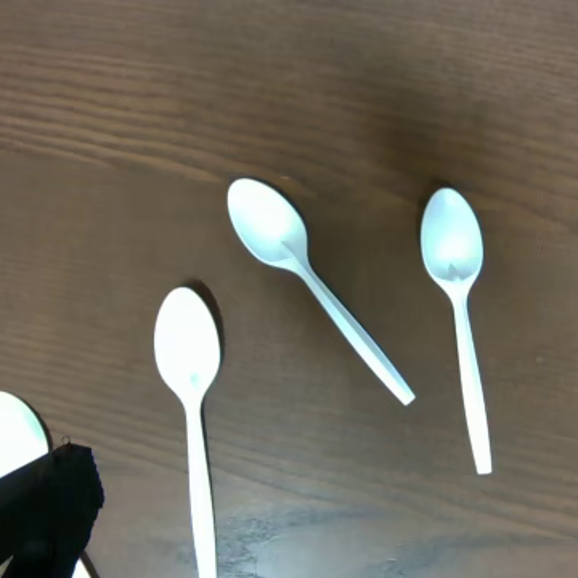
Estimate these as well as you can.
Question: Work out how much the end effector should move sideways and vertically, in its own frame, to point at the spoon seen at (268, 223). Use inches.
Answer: Left 1.6 inches / down 1.3 inches

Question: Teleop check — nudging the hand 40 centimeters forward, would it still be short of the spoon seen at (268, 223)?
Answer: No

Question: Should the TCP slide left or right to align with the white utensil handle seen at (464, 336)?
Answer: Right

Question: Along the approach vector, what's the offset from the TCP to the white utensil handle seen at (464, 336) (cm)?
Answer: ~19.9 centimeters

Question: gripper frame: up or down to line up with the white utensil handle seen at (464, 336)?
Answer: Down

